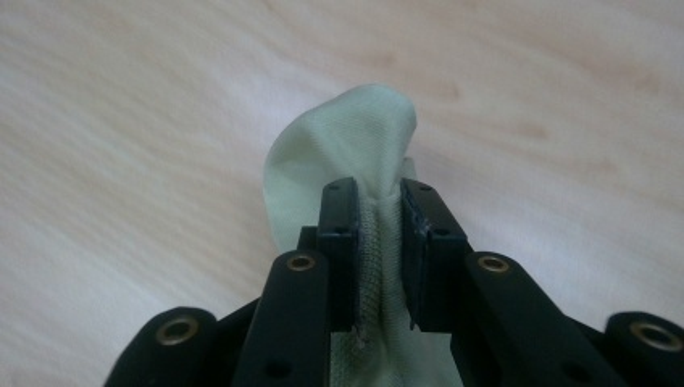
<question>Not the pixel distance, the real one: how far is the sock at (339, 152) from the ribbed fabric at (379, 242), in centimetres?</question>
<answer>I get 2.7 centimetres.</answer>
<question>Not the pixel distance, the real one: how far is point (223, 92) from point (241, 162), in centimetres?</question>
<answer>I get 4.4 centimetres.</answer>
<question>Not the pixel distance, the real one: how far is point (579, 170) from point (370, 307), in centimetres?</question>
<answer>I get 15.2 centimetres.</answer>
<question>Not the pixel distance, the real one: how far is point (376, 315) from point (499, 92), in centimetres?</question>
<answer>I get 15.8 centimetres.</answer>
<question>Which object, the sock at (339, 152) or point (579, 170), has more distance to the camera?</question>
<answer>That would be point (579, 170).</answer>
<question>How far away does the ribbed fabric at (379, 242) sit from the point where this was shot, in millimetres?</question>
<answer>Maybe 91 millimetres.</answer>
